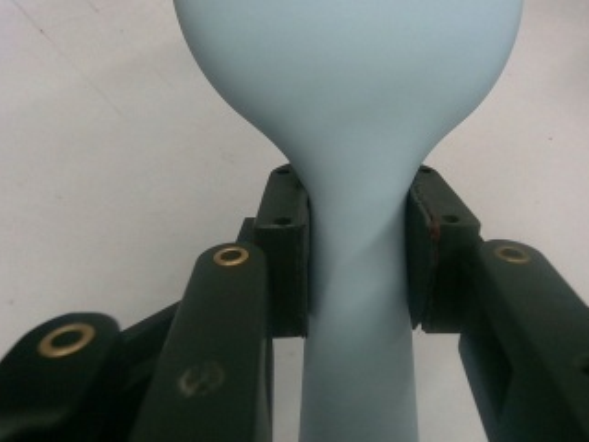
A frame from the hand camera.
Between the point at <485, 407> and the point at <542, 115>, the greater distance from the camera belongs to the point at <542, 115>.
Comparing how far the point at <518, 63> and the point at <251, 290> are from the camera, the farther is the point at <518, 63>.
The camera's distance to the point at <172, 85> is greater than its distance to the point at <311, 360> by 4.5 inches.
Looking through the camera, the point at <142, 139> is about 7.8 inches away.
